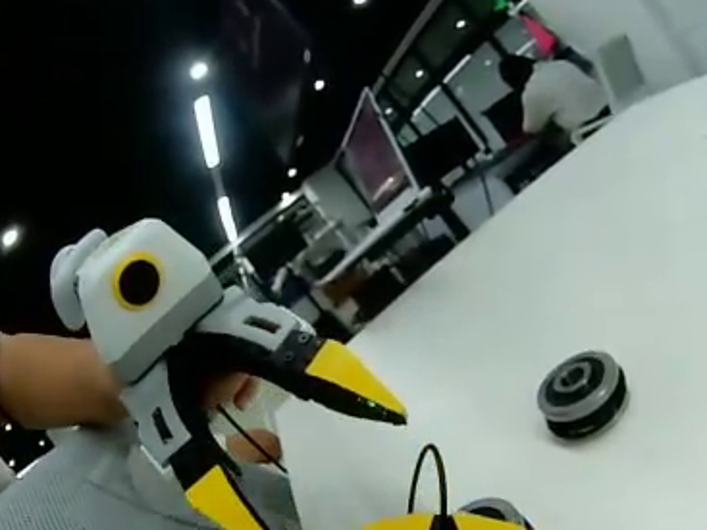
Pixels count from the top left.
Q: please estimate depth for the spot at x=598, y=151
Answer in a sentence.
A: In this image, the depth of the spot at x=598, y=151 is roughly 65 cm.
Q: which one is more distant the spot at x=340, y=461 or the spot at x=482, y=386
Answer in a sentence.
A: Out of the spot at x=340, y=461 and the spot at x=482, y=386, the one further from the camera is the spot at x=340, y=461.
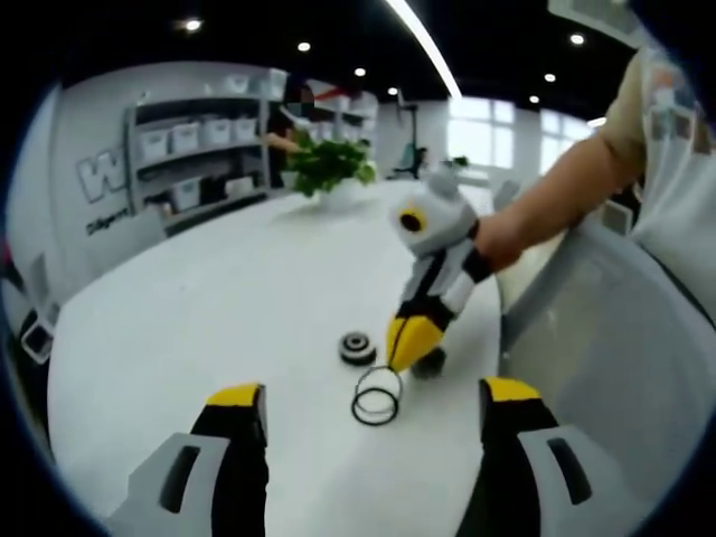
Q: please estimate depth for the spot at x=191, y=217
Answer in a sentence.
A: In this image, the depth of the spot at x=191, y=217 is roughly 198 cm.
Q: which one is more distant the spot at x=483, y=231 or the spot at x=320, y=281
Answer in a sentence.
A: Out of the spot at x=483, y=231 and the spot at x=320, y=281, the one further from the camera is the spot at x=320, y=281.
